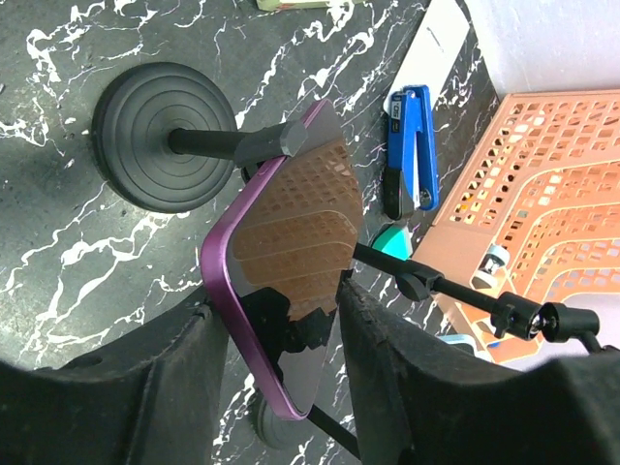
If the photo is flipped horizontally, on which side of the phone would the blue stapler appear: left or right? Return JSON.
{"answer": "left"}

Suppose the blue stapler stays put and the phone gets nudged away from it. Seen from the camera, does the phone slide right or left? Return JSON.
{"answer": "left"}

If the blue stapler and the phone swapped places, would the blue stapler end up closer to the camera than it is now? Return JSON.
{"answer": "yes"}

If the gripper always grabs whichever remaining object is closest to the camera, would it grab the phone later than the blue stapler? Return JSON.
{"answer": "no"}

